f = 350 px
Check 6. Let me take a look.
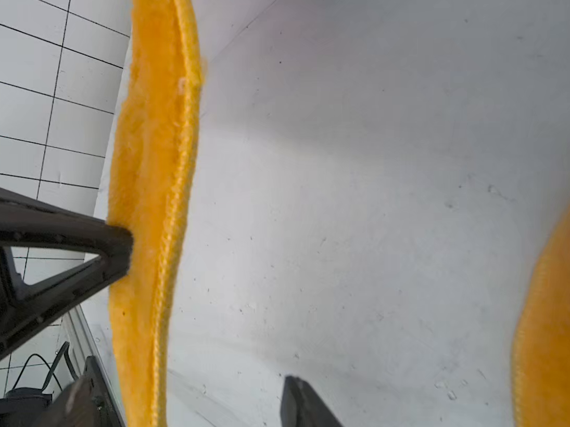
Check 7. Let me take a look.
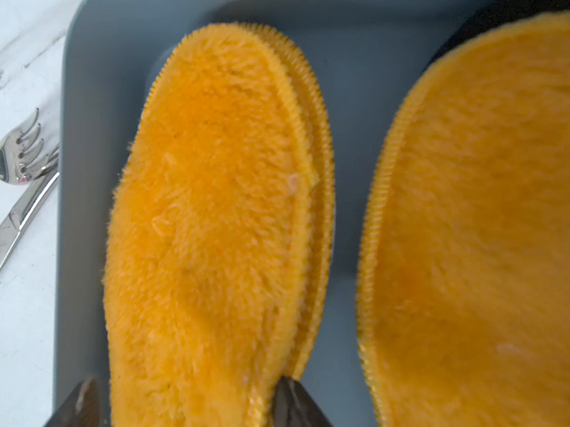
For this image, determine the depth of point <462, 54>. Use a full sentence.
Measured from the camera, point <462, 54> is 10.5cm away.

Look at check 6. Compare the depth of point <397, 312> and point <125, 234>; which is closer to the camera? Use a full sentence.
Measured from the camera, the closer of point <397, 312> and point <125, 234> is point <125, 234>.

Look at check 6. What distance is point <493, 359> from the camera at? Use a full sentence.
The camera sees point <493, 359> at a depth of 17.7cm.

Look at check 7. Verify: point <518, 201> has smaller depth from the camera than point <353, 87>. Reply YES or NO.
YES

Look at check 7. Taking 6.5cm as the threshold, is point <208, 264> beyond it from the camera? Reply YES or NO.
YES

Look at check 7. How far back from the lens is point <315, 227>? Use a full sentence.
Point <315, 227> is at a depth of 10.1cm.

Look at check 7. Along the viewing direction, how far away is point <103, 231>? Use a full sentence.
Point <103, 231> lies at roughly 11.9cm from the camera.

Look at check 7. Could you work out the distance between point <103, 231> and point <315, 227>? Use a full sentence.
As the crow flies, point <103, 231> to point <315, 227> is 7.6cm.

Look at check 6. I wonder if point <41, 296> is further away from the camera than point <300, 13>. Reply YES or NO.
NO

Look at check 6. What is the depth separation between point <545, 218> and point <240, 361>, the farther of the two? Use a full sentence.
Relative to point <545, 218>, point <240, 361> is further back by 10.5cm.

